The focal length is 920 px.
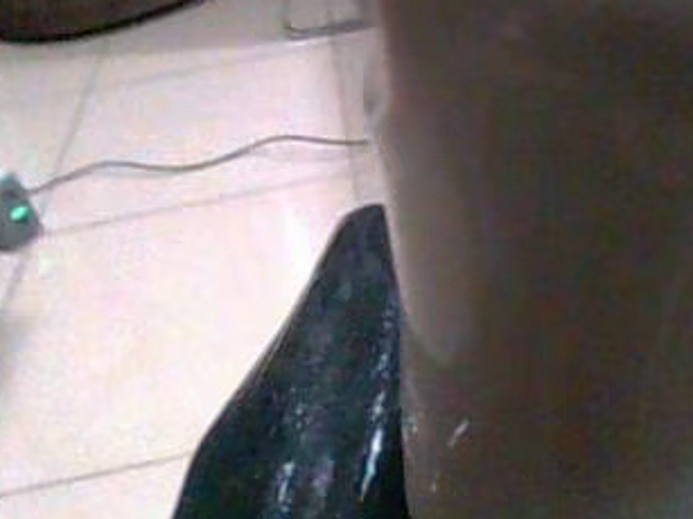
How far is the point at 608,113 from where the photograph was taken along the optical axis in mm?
52

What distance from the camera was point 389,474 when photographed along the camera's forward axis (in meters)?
0.06

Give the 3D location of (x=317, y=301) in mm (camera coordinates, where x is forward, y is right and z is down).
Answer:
(72, -2, 3)

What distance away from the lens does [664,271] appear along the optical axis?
2.21 inches

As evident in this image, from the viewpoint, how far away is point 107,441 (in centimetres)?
105.9

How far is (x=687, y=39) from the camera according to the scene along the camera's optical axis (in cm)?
5.0

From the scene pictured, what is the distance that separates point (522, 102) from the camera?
5.4 centimetres

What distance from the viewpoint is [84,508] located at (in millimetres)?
997

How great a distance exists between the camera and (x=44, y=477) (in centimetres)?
103.9

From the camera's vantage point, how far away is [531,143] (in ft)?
0.18

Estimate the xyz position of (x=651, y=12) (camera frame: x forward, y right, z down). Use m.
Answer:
(0.049, 0.017, -0.014)

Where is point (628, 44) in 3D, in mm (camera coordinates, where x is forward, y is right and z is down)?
(50, 16, -12)
